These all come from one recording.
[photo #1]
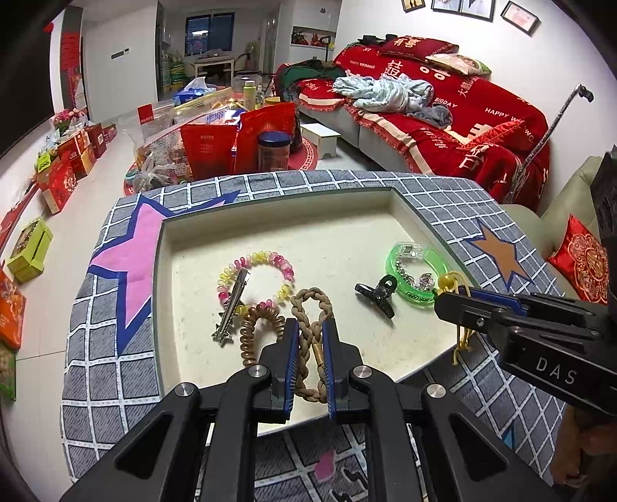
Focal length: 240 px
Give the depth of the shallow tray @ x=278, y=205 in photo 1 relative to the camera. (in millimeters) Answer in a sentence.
That's 252 millimetres.
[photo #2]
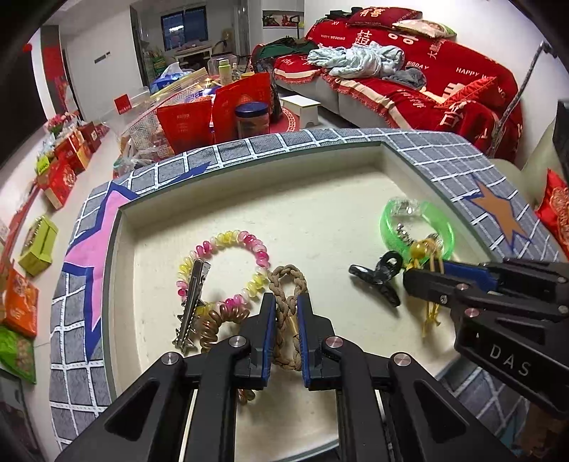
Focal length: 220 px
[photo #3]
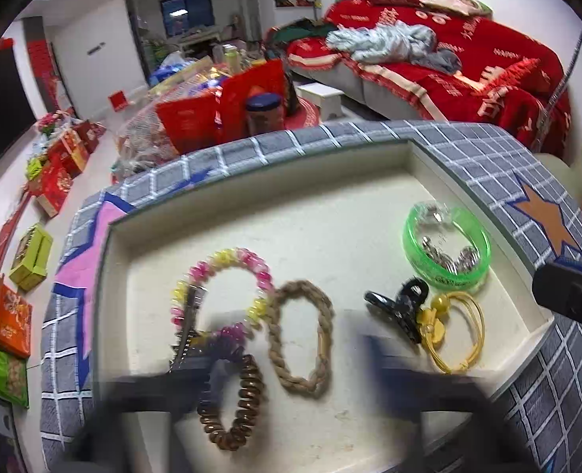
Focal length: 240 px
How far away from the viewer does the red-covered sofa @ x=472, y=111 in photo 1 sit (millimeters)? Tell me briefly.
Estimated at 1045 millimetres.
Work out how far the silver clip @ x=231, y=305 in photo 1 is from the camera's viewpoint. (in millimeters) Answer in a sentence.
Its depth is about 178 millimetres.
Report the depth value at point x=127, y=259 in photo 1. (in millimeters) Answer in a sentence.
I'd say 210 millimetres.
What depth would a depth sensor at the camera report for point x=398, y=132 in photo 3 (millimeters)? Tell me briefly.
278 millimetres or so.
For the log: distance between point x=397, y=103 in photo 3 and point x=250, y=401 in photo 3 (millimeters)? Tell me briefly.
Roughly 1291 millimetres in a straight line.
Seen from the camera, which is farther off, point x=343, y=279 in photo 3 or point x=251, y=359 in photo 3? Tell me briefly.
Farther: point x=343, y=279 in photo 3
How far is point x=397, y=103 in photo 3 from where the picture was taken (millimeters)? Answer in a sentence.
It's roughly 1003 millimetres from the lens.
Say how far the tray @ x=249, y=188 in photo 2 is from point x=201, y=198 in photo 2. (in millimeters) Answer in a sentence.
They're about 44 millimetres apart.
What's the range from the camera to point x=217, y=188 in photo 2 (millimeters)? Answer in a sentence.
It's 184 millimetres away.
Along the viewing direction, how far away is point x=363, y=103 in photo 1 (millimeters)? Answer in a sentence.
It's about 1194 millimetres away.
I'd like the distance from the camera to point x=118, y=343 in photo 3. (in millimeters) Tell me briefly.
Estimated at 124 millimetres.
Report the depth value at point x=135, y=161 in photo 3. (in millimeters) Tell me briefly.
Somewhere near 542 millimetres.
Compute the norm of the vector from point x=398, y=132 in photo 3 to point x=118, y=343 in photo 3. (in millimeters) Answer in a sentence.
They're about 365 millimetres apart.
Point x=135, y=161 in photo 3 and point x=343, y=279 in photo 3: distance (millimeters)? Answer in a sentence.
My estimate is 641 millimetres.
